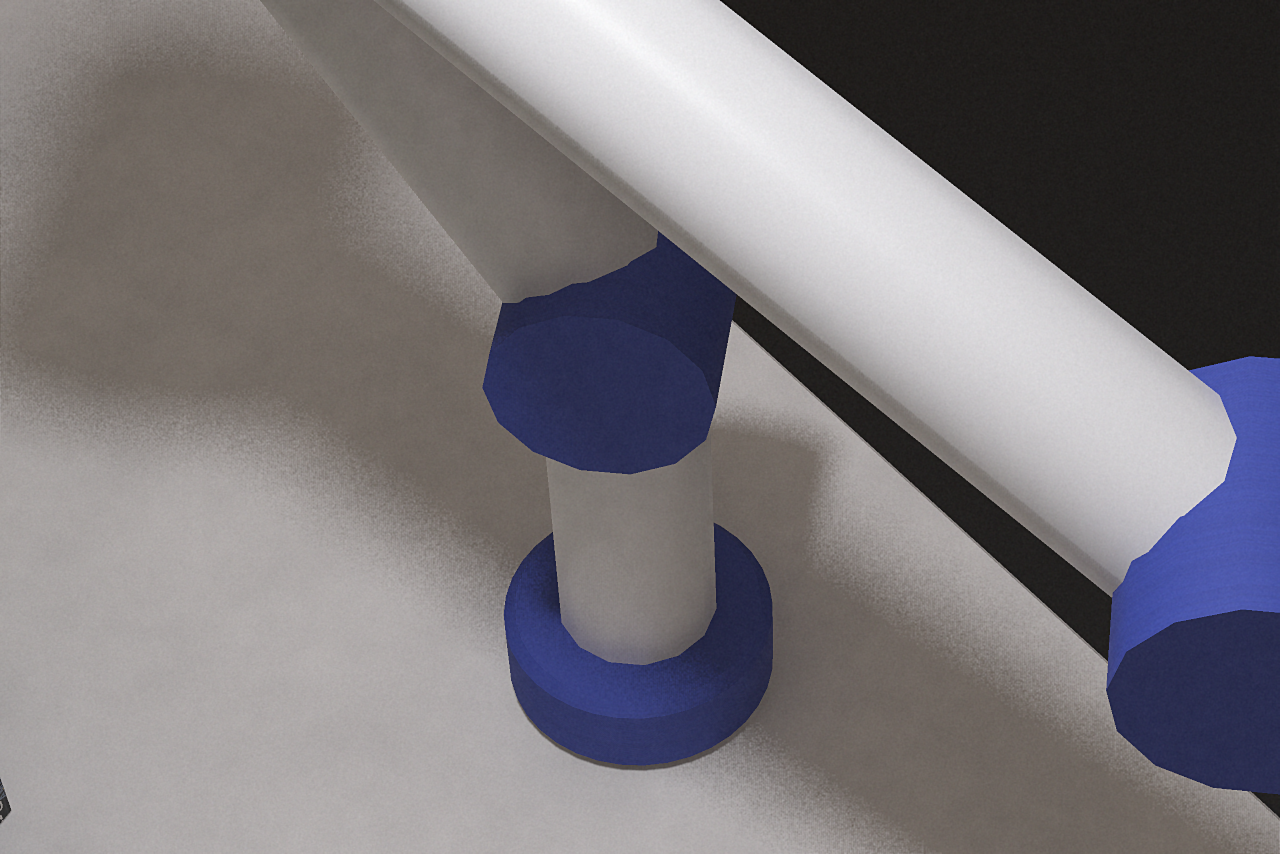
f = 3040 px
the surface at 1037,845 z distance from camera (cm): 101
the surface at 1037,845 / the surface at 292,754 distance (cm): 25
more distant: the surface at 499,318 or the surface at 1258,274: surface at 1258,274
